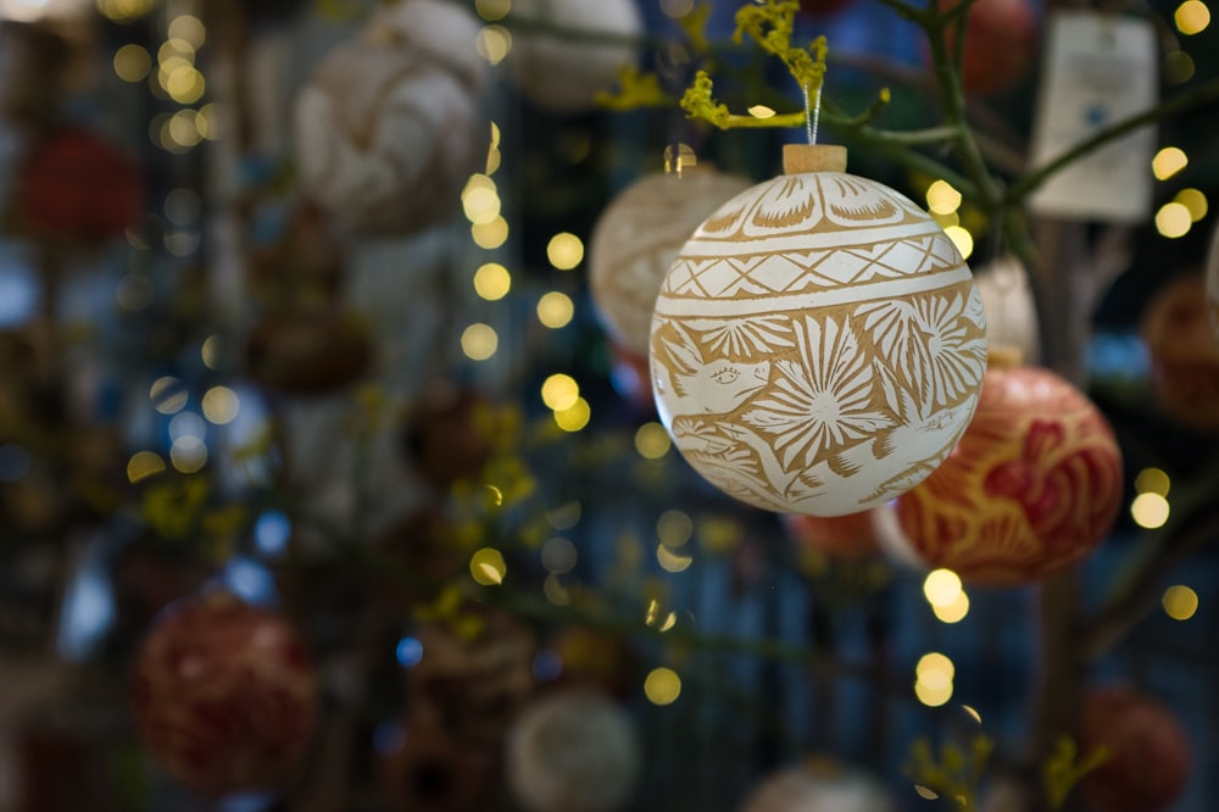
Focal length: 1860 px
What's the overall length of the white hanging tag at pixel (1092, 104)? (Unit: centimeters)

I'd say 8.2 centimeters.

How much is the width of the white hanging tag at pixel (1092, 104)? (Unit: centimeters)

I'd put it at 4.7 centimeters.

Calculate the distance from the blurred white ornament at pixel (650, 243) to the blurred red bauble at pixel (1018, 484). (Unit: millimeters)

I'd say 153 millimeters.

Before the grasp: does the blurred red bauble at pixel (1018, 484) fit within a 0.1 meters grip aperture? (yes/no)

yes

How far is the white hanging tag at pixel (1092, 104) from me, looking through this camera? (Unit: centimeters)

About 74.3 centimeters from the camera.

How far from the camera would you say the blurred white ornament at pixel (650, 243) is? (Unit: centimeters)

About 66.0 centimeters.

